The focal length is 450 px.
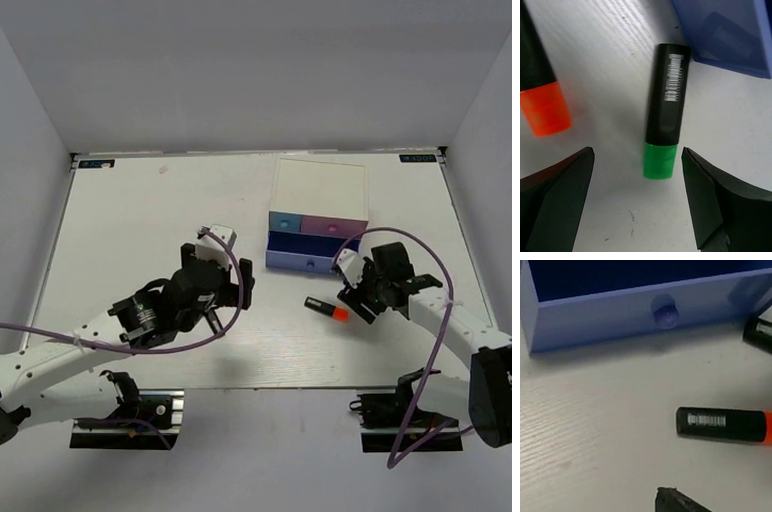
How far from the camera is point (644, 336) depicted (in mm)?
413

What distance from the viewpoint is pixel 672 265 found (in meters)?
0.45

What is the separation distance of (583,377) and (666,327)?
0.255ft

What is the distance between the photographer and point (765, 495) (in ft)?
1.29

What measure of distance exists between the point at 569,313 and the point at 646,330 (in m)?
0.10

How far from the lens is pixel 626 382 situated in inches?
15.37

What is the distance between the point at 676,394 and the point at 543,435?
0.12m

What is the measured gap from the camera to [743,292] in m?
0.39

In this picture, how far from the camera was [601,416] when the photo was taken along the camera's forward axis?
14.63 inches

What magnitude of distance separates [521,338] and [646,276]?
0.13 meters

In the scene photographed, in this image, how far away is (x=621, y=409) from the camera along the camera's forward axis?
0.38 meters

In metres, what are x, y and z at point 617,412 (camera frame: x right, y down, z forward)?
(-0.024, 0.023, 0.377)

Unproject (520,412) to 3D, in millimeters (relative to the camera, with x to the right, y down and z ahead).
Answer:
(-100, 20, 350)

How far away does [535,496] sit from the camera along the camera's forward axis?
1.077 ft

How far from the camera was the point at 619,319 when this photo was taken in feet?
1.21

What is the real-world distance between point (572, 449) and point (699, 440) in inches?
4.32

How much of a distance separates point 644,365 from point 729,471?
11.5cm

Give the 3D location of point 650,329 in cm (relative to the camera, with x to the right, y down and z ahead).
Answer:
(0.2, -4.8, 40.6)
